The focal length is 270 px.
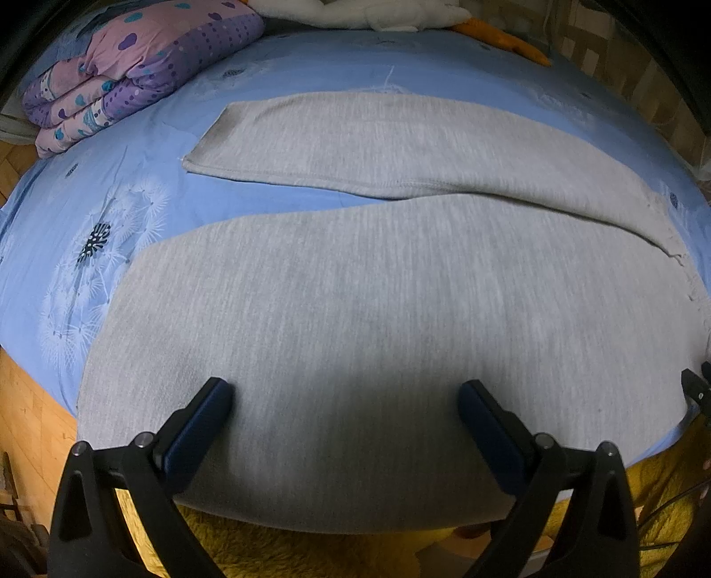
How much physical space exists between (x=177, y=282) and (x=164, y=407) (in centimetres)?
6.4

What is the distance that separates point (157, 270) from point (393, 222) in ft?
0.449

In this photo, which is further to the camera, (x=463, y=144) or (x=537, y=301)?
(x=463, y=144)

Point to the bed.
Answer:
(111,187)

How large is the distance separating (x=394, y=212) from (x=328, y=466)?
0.429 feet

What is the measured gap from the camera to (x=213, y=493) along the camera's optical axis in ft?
0.266

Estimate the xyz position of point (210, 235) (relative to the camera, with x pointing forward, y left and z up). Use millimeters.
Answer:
(138, 76, 38)

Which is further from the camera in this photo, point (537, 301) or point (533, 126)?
point (533, 126)

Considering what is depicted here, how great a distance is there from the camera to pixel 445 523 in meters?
0.078

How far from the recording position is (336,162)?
6.96 inches

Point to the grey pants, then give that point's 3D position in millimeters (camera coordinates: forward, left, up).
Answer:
(378,319), at (114, -14, -7)

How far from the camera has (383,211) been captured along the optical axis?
14.7cm

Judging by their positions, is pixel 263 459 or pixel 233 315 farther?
pixel 233 315

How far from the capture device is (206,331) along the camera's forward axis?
0.364ft

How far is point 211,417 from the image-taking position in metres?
0.085

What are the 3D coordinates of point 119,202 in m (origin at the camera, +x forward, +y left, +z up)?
(0.183, 0.218, 0.098)

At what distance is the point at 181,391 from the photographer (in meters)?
0.098

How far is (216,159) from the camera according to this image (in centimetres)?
19.2

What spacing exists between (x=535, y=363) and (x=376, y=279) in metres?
0.085
